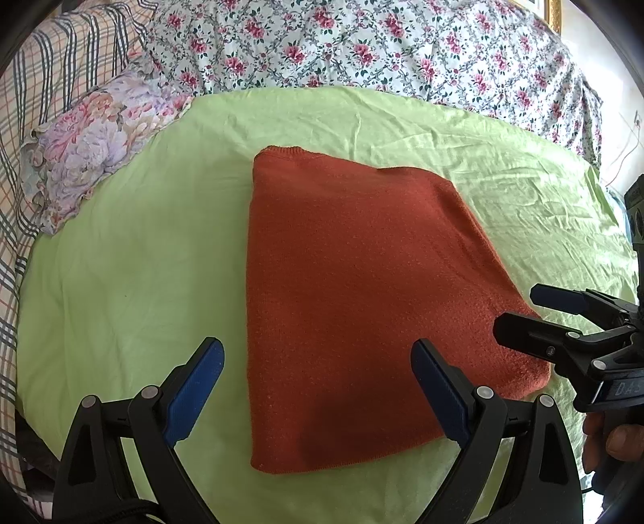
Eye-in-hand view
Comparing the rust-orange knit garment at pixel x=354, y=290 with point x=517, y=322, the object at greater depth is the rust-orange knit garment at pixel x=354, y=290.
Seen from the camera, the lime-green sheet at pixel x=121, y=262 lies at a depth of 0.22 meters.
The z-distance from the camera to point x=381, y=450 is 0.12 meters.
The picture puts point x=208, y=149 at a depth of 0.35 meters.
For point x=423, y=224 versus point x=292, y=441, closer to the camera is point x=292, y=441.
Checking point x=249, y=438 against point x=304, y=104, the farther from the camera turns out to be point x=304, y=104.
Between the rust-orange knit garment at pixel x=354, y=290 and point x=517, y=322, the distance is 0.11 meters.
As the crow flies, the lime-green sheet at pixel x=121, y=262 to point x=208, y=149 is 0.23 meters.
